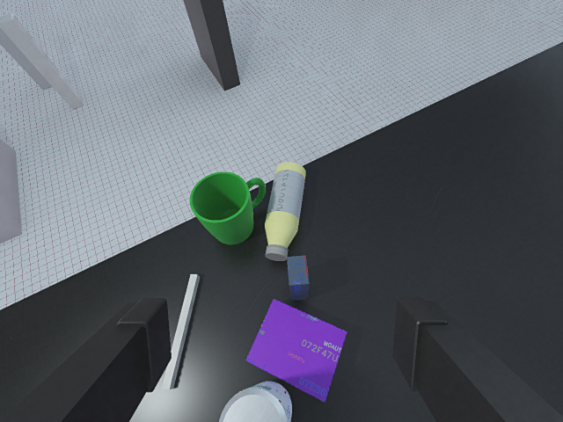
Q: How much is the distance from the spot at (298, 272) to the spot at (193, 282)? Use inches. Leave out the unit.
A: 6
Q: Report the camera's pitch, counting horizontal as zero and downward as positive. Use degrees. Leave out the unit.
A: 61
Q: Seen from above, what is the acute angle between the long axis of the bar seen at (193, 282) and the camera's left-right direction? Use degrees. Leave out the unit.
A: 84
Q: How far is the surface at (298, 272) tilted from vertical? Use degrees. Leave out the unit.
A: 90
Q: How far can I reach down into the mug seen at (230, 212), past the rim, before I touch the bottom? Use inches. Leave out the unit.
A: 3
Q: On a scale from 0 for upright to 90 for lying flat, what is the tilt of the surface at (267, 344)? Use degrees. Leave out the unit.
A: 90
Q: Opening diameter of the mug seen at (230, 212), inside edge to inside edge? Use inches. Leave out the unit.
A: 3
